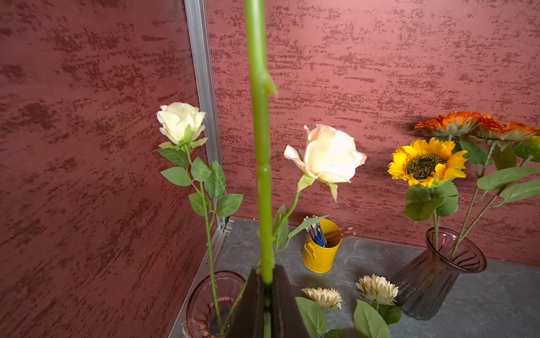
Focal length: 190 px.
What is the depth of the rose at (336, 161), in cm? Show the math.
Real span ≈ 6.3 cm
Edges: (307, 140), (354, 174)
Span in the image = √((354 - 307)² + (174 - 140)²) = 58 px
Distance = focal length × real span / span in the image = 190 × 6.3 / 58 = 20.6 cm
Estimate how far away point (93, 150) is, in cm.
23.4
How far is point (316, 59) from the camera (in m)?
0.41
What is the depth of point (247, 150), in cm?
56.9
